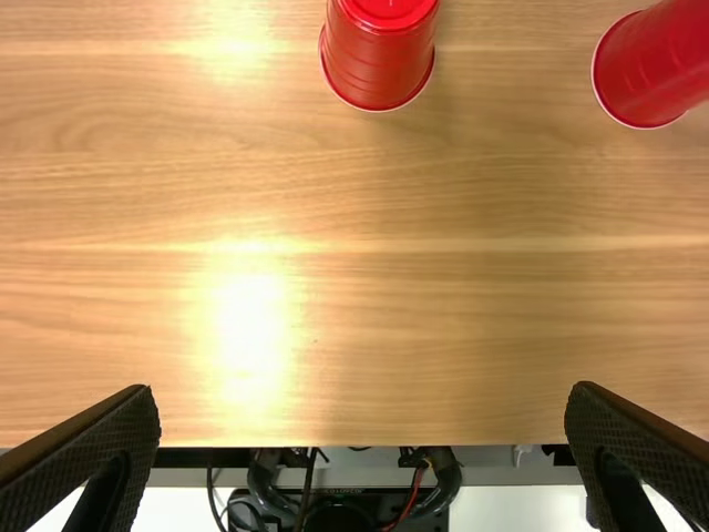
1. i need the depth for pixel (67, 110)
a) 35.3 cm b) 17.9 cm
a)
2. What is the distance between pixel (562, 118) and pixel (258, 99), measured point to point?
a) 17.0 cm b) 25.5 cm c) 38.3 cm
b)
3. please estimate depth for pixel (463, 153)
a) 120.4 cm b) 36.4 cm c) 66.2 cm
b)
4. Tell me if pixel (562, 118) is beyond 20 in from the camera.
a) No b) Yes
a)
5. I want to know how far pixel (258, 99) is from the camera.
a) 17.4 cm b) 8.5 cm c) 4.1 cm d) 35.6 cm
d)
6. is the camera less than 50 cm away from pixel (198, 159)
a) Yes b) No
a)
